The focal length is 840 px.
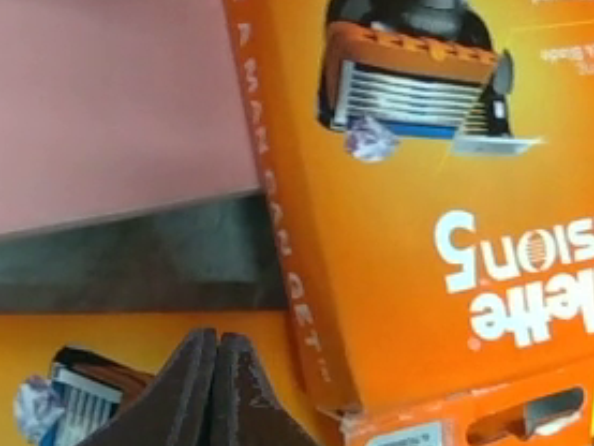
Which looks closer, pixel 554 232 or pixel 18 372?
pixel 18 372

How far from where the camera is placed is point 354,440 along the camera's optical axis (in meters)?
0.172

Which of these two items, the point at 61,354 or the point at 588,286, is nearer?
the point at 61,354

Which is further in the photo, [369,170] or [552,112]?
[552,112]

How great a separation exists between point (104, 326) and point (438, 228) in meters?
0.074

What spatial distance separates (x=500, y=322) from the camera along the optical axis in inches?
7.21

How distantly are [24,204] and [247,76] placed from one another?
0.053 meters

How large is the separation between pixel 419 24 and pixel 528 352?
75 millimetres

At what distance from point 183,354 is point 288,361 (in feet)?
0.208

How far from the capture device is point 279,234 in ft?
0.587

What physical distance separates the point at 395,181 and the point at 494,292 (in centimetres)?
3.3

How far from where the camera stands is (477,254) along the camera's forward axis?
0.602ft

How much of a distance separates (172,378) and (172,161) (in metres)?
0.076

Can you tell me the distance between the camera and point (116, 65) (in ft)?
0.591

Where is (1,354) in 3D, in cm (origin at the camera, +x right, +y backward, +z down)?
(-5.9, -16.4, 2.6)

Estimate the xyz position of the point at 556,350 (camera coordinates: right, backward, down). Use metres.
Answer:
(0.057, -0.188, 0.028)

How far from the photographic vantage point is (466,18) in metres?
0.192

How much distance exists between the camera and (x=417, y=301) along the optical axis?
0.575 ft

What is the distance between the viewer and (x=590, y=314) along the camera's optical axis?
0.193 metres

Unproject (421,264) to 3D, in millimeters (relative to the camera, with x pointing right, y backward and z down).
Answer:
(26, -177, 9)

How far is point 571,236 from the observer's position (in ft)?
0.639
